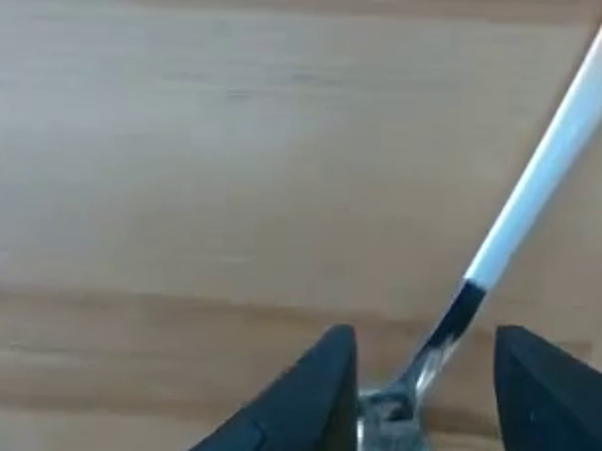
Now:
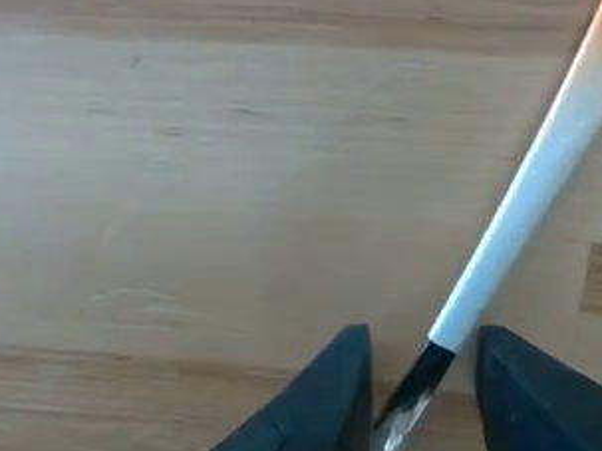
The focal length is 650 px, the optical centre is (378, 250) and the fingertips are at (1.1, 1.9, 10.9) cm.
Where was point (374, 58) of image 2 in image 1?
[425, 28]
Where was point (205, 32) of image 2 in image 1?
[275, 4]
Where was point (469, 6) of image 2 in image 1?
out of view
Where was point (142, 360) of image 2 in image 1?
[205, 304]
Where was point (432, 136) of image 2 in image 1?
[471, 99]
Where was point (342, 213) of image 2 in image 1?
[388, 169]
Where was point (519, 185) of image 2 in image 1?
[542, 154]
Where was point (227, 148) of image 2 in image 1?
[287, 111]
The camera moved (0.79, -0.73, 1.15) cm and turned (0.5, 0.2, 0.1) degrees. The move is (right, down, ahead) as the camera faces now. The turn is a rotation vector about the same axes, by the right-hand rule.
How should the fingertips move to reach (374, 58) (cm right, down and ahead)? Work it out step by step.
Same point in image 1: (425, 28)
Lens distortion: small
Without the rotation = (425, 28) rotated by (-0.5, -0.2, -0.1) degrees = (422, 34)
Parallax in x = 422 - 374 = 48 px
Pixels from centre = 422 - 378 = 44 px
Depth = (focal length * move right - pixels from centre * move ahead) / parallax = (650 * 0.79 - 44 * 1.15) / 48 = (513.5 - 50.6) / 48 = 462.9 / 48 = 9.6 cm
Right of the camera = (x - centre x) * depth / focal length = (374 - 378) * 9.6 / 650 = -0.1 cm
Down from the camera = (y - centre y) * depth / focal length = (58 - 250) * 9.6 / 650 = -2.8 cm
From the fingertips = (right, down, depth) - fingertips = (-0.1, -2.8, 9.6) - (1.1, 1.9, 10.9) = (-1.2, -4.7, -1.3) cm
Between the fingers? no
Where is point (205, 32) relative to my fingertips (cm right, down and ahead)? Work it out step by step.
Same point in image 1: (275, 4)
Lens distortion: small
Without the rotation = (275, 4) rotated by (-0.5, -0.2, -0.1) degrees = (273, 11)
Parallax in x = 273 - 205 = 68 px
Pixels from centre = 273 - 378 = -105 px
Depth = (focal length * move right - pixels from centre * move ahead) / parallax = (650 * 0.79 - (-105) * 1.15) / 68 = (513.5 - (-120.75)) / 68 = 634.25 / 68 = 9.3 cm
Right of the camera = (x - centre x) * depth / focal length = (205 - 378) * 9.3 / 650 = -2.5 cm
Down from the camera = (y - centre y) * depth / focal length = (32 - 250) * 9.3 / 650 = -3.1 cm
From the fingertips = (right, down, depth) - fingertips = (-2.5, -3.1, 9.3) - (1.1, 1.9, 10.9) = (-3.6, -5.0, -1.6) cm
Between the fingers? no
